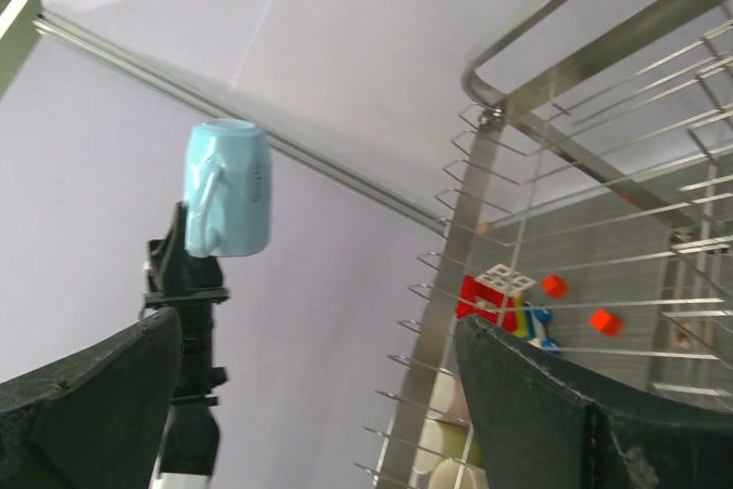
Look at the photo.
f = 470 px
(1) If the camera swivels sideways, in which direction, right or left, does the light blue mug @ (228, 156) get centred before it is lost?
Solution: Left.
(2) Suppose the picture is mirrored top-to-bottom. Is the cup @ (438, 484) then to the right or left of the light blue mug @ (228, 156)?
Solution: Right.
